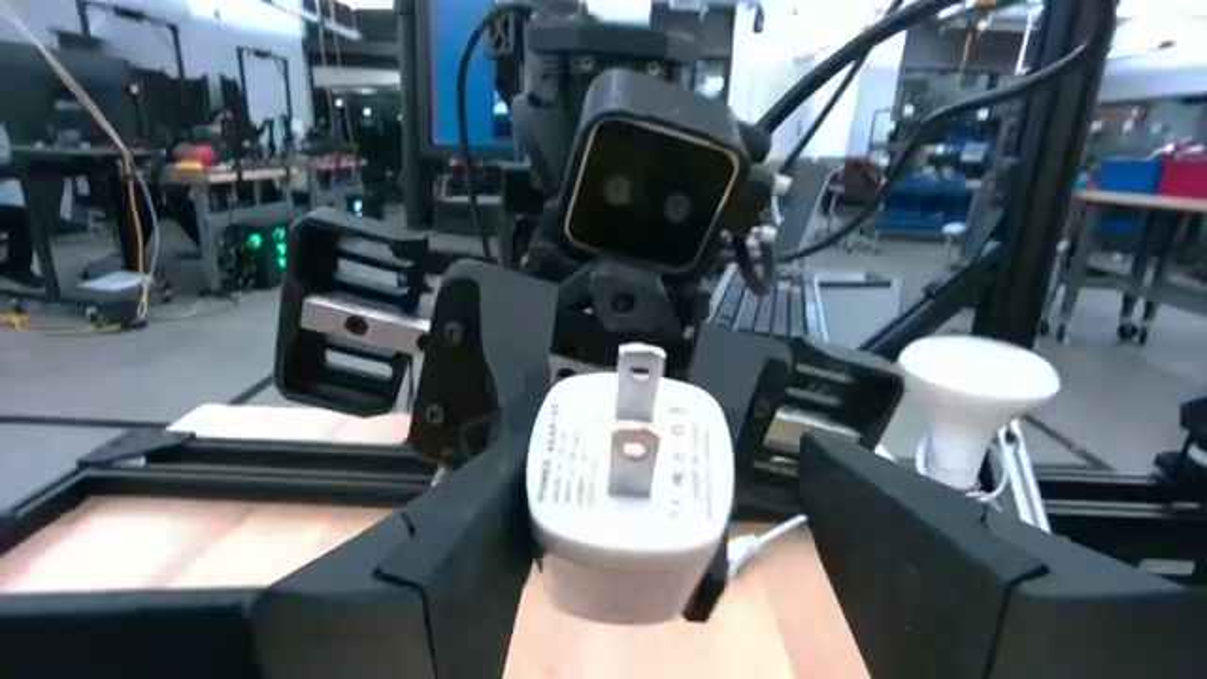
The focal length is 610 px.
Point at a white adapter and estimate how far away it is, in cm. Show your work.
Position in the image: (630, 449)
Edges: (527, 483), (732, 483)
Span in pixels = 732 - 527 = 205 px
Physical span ≈ 3.0 cm
Distance from the camera = focal length × physical span / span in pixels = 610 × 3.0 / 205 = 8.9 cm
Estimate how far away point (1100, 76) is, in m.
0.398
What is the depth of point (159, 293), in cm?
402.6
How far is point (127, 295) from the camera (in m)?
3.593
